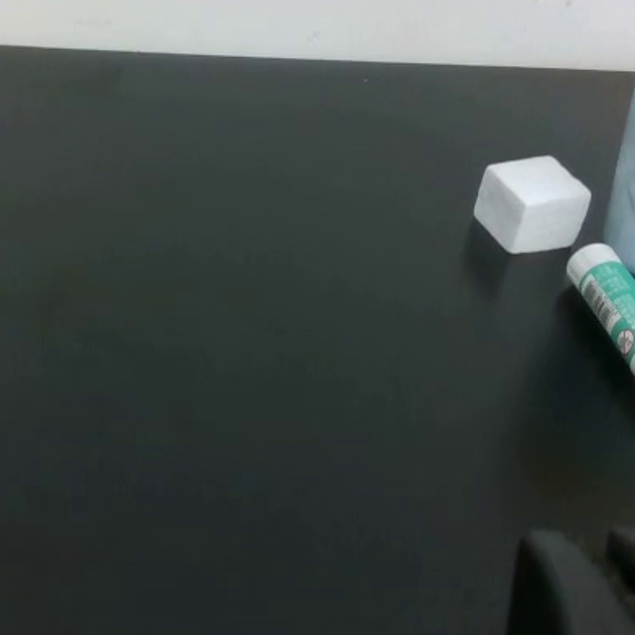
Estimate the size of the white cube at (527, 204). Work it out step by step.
True size ≈ 4.9 cm
Opposite edges: (477, 204), (588, 204)
Size in pixels = 588 − 477 = 111 px
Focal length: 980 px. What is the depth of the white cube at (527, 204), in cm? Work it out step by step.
Depth = focal length × true size / size in pixels = 980 × 4.9 / 111 = 43.3 cm
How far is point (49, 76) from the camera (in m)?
0.555
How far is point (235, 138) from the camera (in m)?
0.513
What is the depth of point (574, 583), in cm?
9.8
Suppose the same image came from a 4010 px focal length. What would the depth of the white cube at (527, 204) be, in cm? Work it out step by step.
Depth = focal length × true size / size in pixels = 4010 × 4.9 / 111 = 177.0 cm
